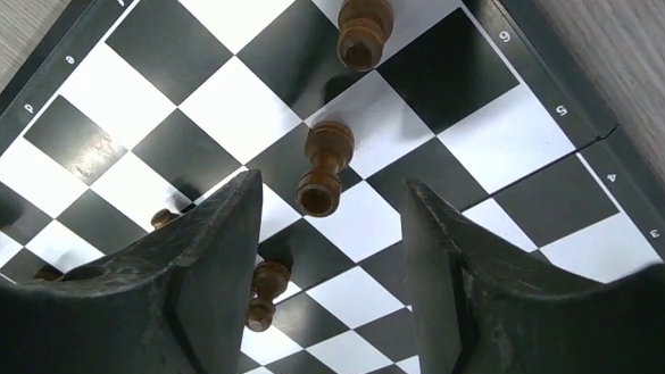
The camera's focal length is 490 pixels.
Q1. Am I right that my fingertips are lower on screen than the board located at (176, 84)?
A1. yes

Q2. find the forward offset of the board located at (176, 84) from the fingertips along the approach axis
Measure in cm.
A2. 4

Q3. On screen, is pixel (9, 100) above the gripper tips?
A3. yes

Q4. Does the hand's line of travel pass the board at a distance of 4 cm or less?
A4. no

